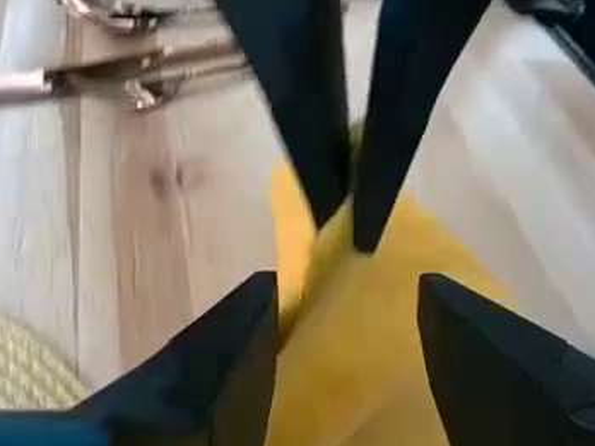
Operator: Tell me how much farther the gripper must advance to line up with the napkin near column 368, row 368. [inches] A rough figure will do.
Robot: Around 3 in to go.
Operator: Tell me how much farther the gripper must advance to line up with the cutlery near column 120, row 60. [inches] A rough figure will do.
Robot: Around 9 in to go.
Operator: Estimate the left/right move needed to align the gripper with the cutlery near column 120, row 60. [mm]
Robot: Approximately 115 mm left.
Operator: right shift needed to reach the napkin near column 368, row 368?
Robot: Yes.
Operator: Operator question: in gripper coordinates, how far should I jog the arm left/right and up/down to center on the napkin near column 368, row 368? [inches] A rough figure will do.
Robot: Move 1 in right and 3 in down.
